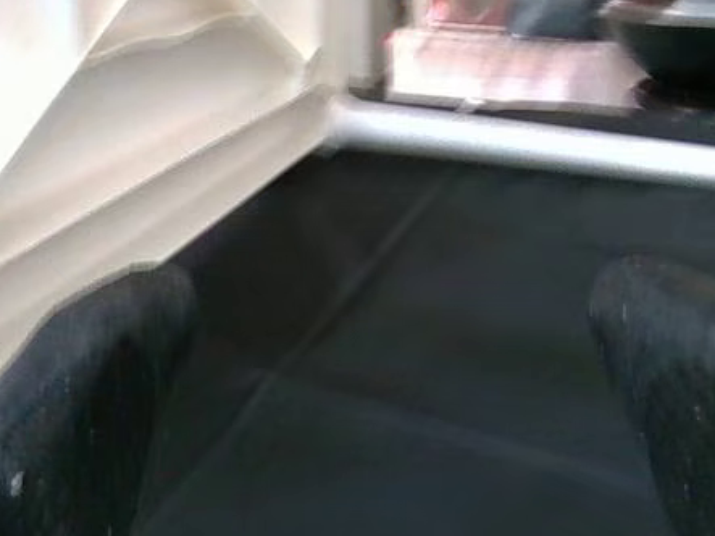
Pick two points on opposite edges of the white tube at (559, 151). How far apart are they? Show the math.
Real size ≈ 3.1 cm
Endpoints: (557, 170), (562, 128)
Size in pixels = sqrt((562 - 557)^2 + (170 - 128)^2) = 42 px
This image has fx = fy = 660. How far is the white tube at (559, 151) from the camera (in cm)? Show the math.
Depth = focal length * real size / size in pixels = 660 * 3.1 / 42 = 48.7 cm
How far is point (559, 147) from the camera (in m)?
0.473
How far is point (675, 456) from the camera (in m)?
0.080
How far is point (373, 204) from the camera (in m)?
0.448
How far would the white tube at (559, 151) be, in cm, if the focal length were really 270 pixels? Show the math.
Depth = focal length * real size / size in pixels = 270 * 3.1 / 42 = 19.9 cm
